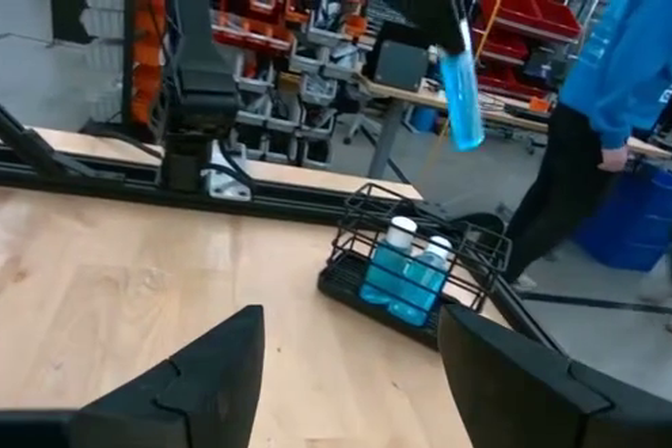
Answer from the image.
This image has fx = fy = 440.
[request] For the gripper to distance itself from the blue bottle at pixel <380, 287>, does it need to move left or right?
(A) left
(B) right
[reply] A
[request] Would the white cap at pixel <405, 226> be close enough for the gripper fingertips to reach if they can move at most 20 centimetres in a straight line?
(A) Yes
(B) No
[reply] B
[request] Will the fingertips stop short of the blue bottle if the gripper is pushed forward 40 centimetres?
(A) Yes
(B) No
[reply] B
